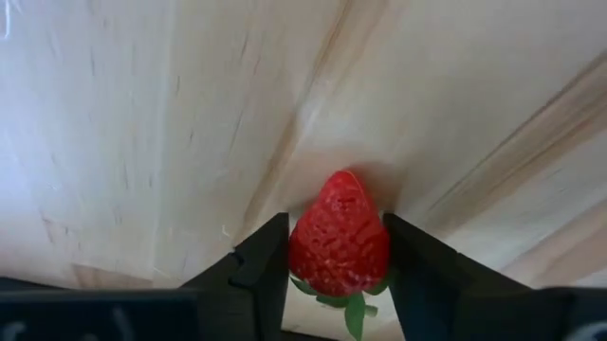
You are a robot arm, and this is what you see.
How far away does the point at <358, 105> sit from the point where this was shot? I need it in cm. 7.8
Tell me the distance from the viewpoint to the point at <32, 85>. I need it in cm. 7.6
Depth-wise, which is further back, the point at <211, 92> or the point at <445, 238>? point at <445, 238>
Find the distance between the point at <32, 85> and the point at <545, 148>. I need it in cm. 13.7
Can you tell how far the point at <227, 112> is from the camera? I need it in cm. 8.0
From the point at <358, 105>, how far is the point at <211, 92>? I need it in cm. 3.7
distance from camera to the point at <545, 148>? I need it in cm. 8.5
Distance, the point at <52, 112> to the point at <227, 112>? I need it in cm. 4.7
